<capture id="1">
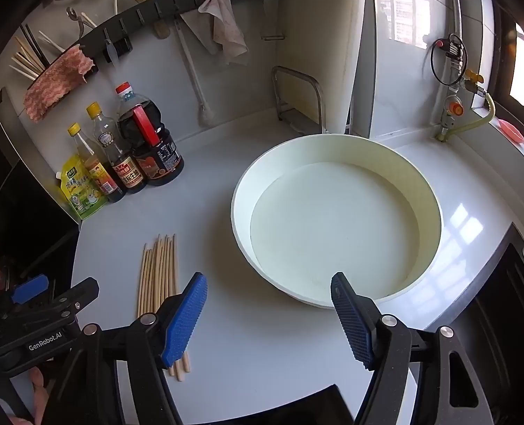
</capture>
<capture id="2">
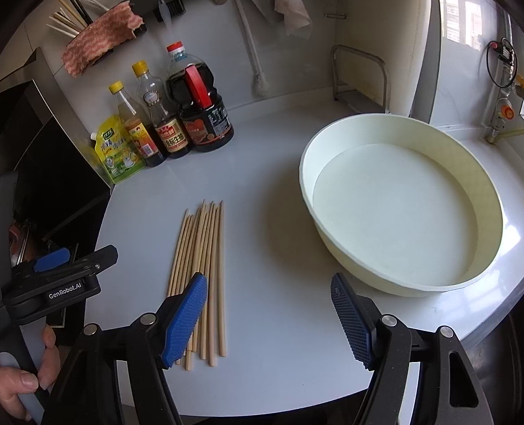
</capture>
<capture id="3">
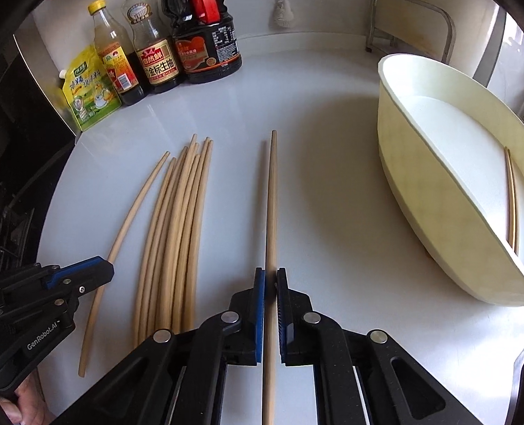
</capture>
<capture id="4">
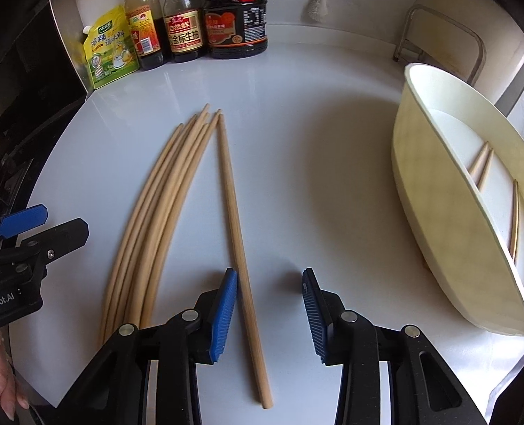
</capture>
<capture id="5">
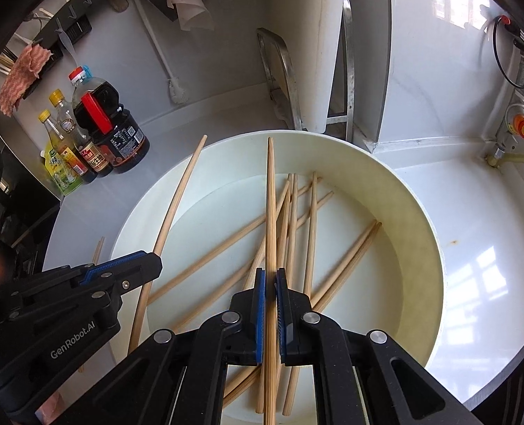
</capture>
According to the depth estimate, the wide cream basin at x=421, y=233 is 13.3 centimetres from the camera.
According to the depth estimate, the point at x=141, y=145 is 38.5 centimetres from the camera.
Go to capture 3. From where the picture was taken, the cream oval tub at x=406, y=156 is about 10.5 centimetres away.
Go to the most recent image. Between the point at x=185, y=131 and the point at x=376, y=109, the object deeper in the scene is the point at x=185, y=131.
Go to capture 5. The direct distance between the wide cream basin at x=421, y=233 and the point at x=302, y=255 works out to 10.7 centimetres.
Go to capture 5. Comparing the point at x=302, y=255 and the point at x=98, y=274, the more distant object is the point at x=302, y=255.
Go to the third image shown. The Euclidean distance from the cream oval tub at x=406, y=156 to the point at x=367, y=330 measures 11.3 centimetres.
